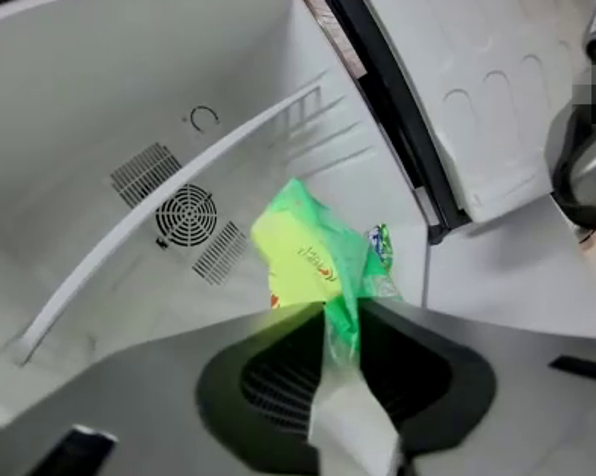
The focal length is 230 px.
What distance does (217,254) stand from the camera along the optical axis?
12.50 inches

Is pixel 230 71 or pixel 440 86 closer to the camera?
pixel 440 86

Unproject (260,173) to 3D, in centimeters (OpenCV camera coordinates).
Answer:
(-6.5, -10.8, 37.7)

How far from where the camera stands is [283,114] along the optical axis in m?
0.30

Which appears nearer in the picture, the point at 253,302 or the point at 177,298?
the point at 177,298

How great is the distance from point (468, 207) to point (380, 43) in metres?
0.26

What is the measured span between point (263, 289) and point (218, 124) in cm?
27.0

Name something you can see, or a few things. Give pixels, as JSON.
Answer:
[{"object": "packet", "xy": [312, 254]}]

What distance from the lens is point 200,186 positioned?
0.30 metres

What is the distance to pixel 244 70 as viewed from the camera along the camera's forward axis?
271 millimetres

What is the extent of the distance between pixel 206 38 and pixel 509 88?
1.179 ft

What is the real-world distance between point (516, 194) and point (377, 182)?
21.8 cm

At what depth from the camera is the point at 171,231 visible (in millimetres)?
273

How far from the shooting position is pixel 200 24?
146 mm

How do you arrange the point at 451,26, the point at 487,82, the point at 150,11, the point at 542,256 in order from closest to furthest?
the point at 150,11
the point at 451,26
the point at 487,82
the point at 542,256

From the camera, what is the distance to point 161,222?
0.863ft

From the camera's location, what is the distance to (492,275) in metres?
0.26

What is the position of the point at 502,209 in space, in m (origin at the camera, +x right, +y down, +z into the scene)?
(0.302, -0.029, 0.259)
